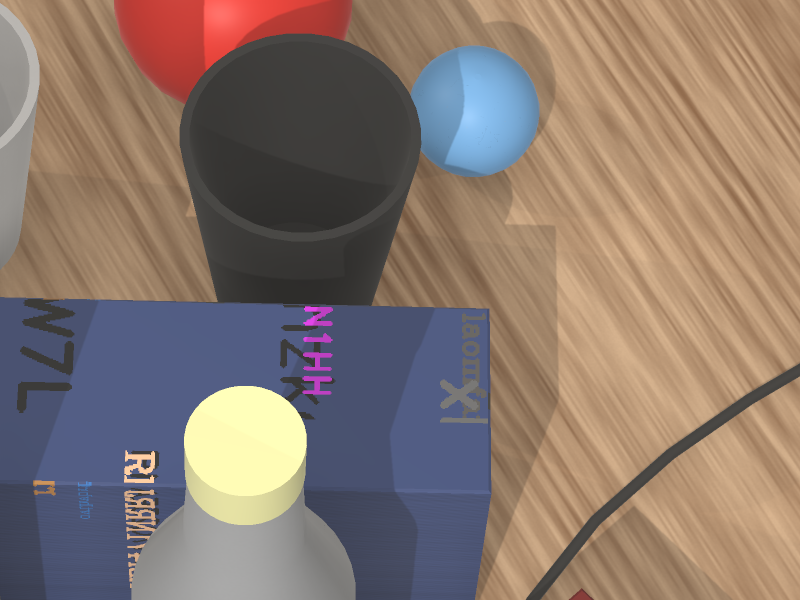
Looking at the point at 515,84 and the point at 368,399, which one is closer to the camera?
the point at 368,399

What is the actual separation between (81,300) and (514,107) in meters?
0.176

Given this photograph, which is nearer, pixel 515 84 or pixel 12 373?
pixel 12 373

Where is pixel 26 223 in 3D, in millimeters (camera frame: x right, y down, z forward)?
(-121, -25, 1164)

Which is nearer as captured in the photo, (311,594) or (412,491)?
(311,594)

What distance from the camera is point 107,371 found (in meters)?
1.036

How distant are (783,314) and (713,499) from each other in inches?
2.80

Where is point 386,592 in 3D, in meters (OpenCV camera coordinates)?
(-0.004, 0.089, 1.087)

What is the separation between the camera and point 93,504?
3.383ft

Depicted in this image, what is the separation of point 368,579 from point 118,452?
9.8cm

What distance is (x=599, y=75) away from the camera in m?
1.200

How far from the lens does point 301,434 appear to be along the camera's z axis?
876 mm

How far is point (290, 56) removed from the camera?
1092mm

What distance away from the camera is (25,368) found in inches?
40.77

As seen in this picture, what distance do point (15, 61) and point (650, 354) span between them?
0.736 feet

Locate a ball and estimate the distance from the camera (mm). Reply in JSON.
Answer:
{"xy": [475, 111], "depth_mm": 1145}

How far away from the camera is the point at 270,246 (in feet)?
3.479

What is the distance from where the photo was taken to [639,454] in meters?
1.134
